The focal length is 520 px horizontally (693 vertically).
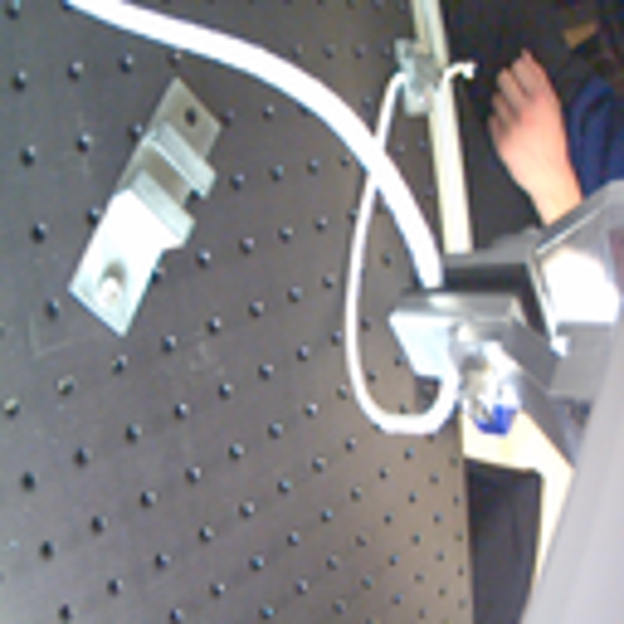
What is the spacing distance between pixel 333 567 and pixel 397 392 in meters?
0.09

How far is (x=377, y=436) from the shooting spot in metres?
0.32

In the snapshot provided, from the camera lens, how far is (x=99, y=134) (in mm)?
210

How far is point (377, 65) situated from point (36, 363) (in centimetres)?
23.9

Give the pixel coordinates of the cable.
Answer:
(353, 270)

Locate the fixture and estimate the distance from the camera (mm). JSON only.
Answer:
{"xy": [143, 212], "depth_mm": 201}

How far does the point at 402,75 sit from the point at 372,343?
13.2cm

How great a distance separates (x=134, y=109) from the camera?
21.9cm

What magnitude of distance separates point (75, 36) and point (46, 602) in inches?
7.32

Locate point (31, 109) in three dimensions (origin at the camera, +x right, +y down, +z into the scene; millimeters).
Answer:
(-115, -64, 190)

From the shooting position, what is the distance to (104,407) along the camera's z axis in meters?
0.21

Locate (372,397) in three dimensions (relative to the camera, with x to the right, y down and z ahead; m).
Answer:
(0.040, 0.038, 0.318)

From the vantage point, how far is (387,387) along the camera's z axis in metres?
0.33

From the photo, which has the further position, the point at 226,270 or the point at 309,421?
the point at 309,421

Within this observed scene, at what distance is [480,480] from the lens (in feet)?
3.24

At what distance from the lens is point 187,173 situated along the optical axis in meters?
0.21

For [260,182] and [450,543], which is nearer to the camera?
[260,182]

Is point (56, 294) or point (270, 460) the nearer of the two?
point (56, 294)

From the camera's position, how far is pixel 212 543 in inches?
9.80
